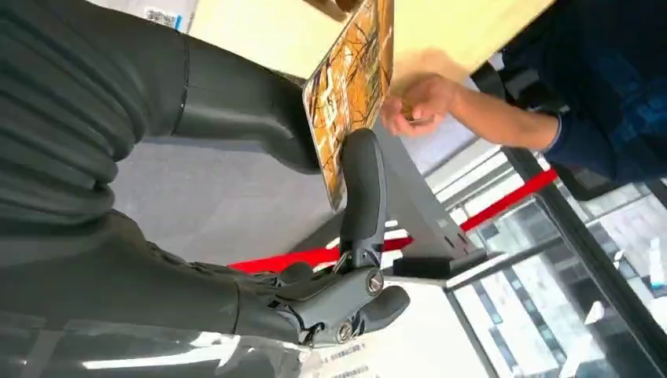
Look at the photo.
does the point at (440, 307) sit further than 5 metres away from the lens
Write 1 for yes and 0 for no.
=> 0
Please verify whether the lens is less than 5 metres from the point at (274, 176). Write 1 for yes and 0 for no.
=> 1
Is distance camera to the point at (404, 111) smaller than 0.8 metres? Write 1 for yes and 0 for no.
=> 1
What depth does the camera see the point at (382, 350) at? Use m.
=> 3.15
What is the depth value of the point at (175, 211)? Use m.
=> 2.14
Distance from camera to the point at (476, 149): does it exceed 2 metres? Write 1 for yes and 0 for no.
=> 1
